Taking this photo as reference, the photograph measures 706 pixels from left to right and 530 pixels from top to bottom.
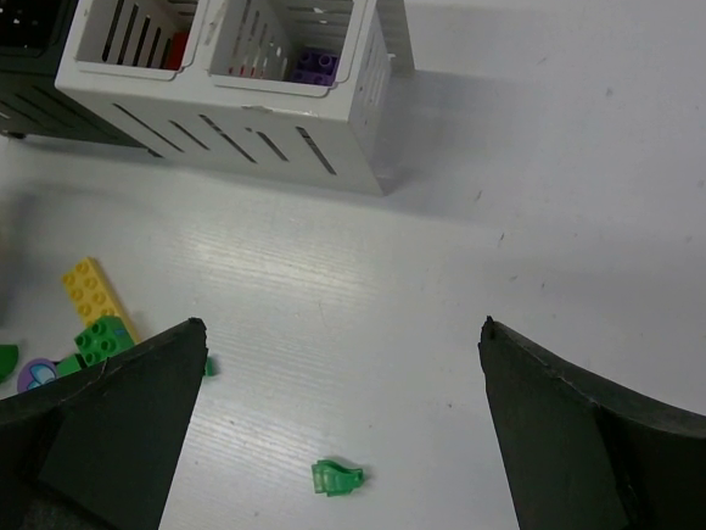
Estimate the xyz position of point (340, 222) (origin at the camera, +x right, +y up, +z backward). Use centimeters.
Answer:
(-1.0, 3.3, -37.2)

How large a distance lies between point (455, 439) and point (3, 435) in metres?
0.303

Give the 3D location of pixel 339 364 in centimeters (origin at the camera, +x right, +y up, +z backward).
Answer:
(-1.0, -7.4, -35.3)

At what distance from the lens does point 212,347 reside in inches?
14.81

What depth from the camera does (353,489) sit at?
13.20 inches

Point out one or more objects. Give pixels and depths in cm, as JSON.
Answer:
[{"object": "white bins", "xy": [251, 128], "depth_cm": 28.6}]

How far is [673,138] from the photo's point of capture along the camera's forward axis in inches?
13.02

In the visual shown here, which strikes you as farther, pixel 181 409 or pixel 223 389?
pixel 223 389

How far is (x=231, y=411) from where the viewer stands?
0.364 metres

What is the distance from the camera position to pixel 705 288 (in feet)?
1.017

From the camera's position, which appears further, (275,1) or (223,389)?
(223,389)

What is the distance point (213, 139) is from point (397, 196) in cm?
13.9

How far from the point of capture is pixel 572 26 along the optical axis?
0.360 metres

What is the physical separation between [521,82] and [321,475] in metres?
0.323

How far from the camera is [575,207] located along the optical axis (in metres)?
0.337

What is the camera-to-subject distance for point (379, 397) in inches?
13.49

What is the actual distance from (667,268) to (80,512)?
352 mm
